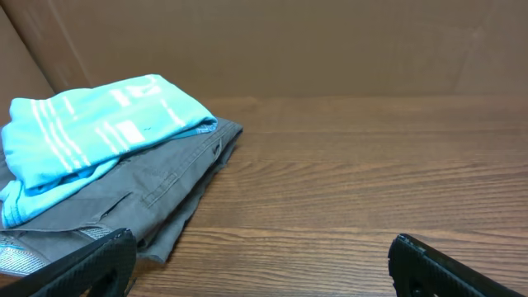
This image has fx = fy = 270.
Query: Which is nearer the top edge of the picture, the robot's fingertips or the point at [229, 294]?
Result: The robot's fingertips.
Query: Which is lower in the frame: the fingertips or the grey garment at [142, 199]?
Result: The fingertips.
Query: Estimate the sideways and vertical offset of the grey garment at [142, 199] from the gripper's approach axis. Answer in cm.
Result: Left: 11.3 cm, down: 7.7 cm.
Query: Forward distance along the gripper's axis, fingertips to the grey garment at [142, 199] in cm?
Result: 12.9 cm.
